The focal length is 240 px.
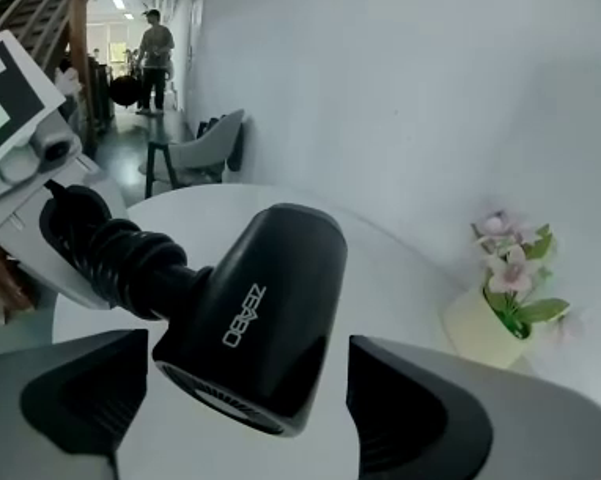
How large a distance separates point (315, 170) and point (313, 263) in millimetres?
685

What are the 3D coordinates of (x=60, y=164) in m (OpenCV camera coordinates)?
(-0.182, -0.056, 0.117)

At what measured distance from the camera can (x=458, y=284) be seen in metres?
0.443

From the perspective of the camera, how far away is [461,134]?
0.377 meters

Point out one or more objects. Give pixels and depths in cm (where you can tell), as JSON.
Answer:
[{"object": "person", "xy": [153, 57]}, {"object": "grey chair", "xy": [203, 151], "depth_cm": 93.0}, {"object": "barrel", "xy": [257, 302]}]

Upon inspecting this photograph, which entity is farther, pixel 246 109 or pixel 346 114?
pixel 246 109

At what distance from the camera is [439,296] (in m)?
0.417

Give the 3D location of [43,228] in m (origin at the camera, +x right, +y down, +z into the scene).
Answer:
(-0.173, -0.004, 0.102)

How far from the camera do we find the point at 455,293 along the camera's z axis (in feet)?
1.418

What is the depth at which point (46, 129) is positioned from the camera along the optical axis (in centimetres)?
8.9

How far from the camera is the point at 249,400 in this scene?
0.073 metres

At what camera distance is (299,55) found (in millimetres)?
682

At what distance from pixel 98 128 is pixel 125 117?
0.679 metres

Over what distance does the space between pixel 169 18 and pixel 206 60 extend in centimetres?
193.7

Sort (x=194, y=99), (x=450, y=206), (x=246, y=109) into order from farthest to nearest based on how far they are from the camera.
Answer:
(x=194, y=99), (x=246, y=109), (x=450, y=206)

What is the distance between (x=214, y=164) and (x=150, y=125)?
6.903ft

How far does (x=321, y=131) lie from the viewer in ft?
2.263
